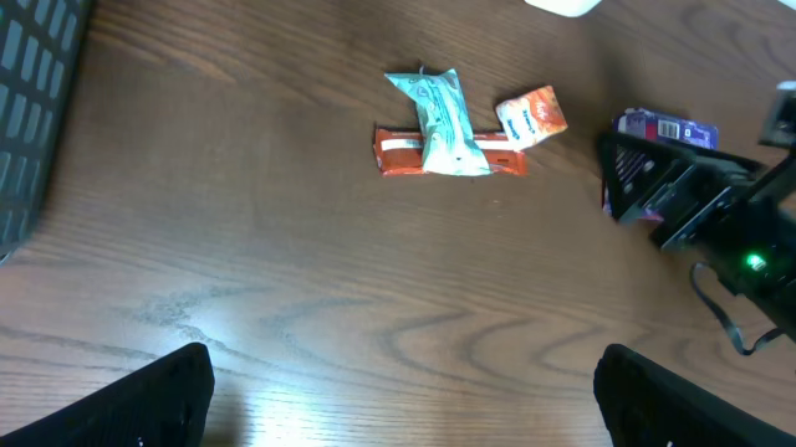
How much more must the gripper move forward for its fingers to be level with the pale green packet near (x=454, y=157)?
I'd say 29.6 cm.

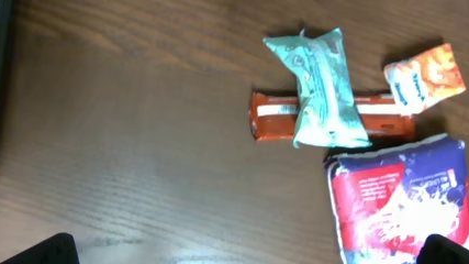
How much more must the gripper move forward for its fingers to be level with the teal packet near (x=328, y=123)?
I'd say 21.6 cm.

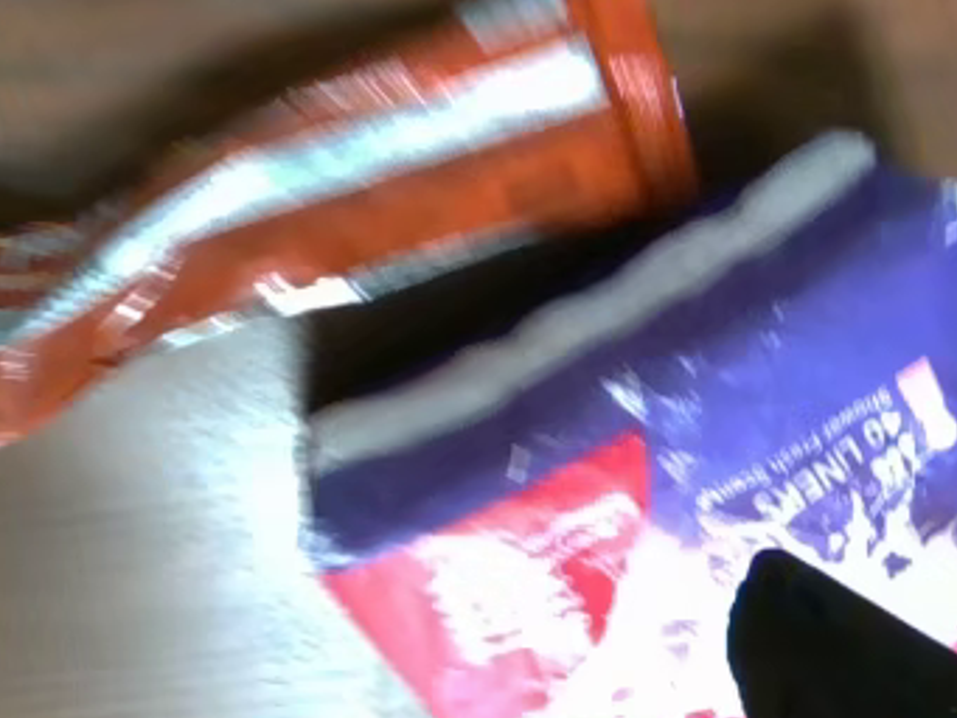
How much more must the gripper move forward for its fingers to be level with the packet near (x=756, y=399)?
I'd say 5.6 cm.

